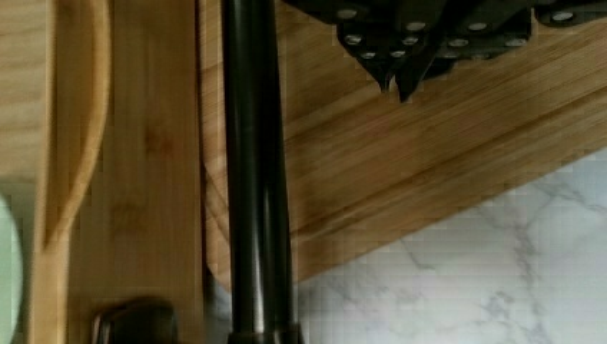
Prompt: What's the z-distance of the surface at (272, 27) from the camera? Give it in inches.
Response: 7.2 inches

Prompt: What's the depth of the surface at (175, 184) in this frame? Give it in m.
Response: 0.210 metres

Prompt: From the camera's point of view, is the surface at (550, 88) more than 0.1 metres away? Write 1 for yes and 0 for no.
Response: 1

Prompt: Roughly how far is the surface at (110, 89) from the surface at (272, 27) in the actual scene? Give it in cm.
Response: 6.8 centimetres

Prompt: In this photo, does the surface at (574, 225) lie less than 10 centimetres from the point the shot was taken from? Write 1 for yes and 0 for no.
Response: 0

